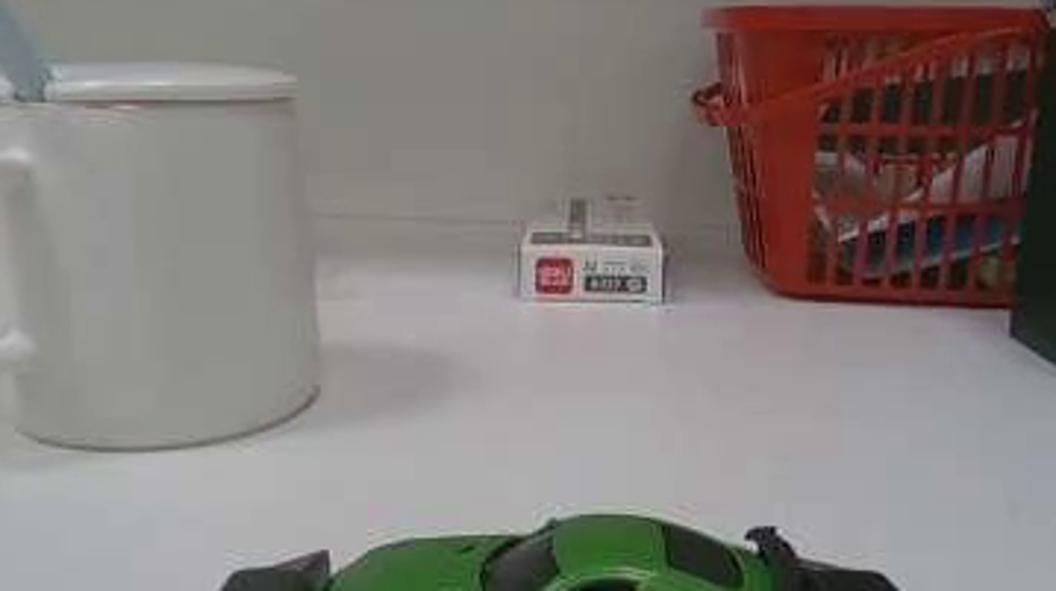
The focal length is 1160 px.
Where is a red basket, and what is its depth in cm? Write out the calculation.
Location: (878, 122)
Opposite edges: (861, 297), (872, 6)
Size in pixels = sqrt((872 - 861)**2 + (297 - 6)**2) = 291 px
True size ~ 11.4 cm
Distance from the camera = focal length * true size / size in pixels = 1160 * 11.4 / 291 = 45.4 cm
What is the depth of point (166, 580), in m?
0.230
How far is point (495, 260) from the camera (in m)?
0.539
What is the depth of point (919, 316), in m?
0.444
